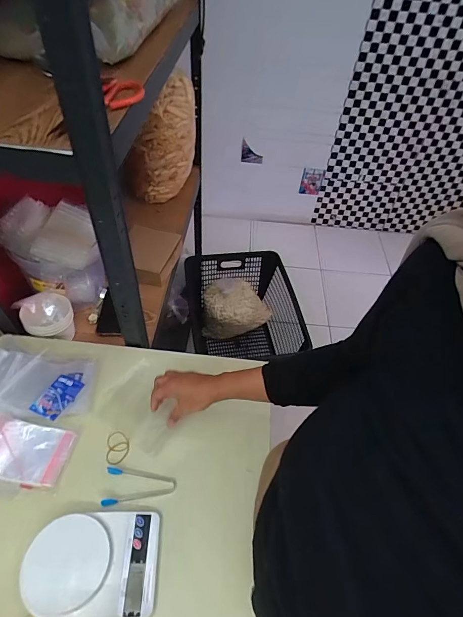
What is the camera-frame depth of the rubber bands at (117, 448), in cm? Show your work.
Opposite edges: (117, 430), (117, 465)
Physical size across the line of sight ≈ 6.0 cm
Size in the image = 465 − 430 = 35 px
Focal length ≈ 370 px
Depth = focal length × physical size ÷ size in the image = 370 × 6.0 ÷ 35 = 63.4 cm
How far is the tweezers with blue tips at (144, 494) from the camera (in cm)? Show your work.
Opposite edges: (107, 473), (177, 482)
Physical size across the line of sight ≈ 11.6 cm
Size in the image = √((177 − 107)² + (482 − 473)²) = 71 px
Depth = focal length × physical size ÷ size in the image = 370 × 11.6 ÷ 71 = 60.5 cm
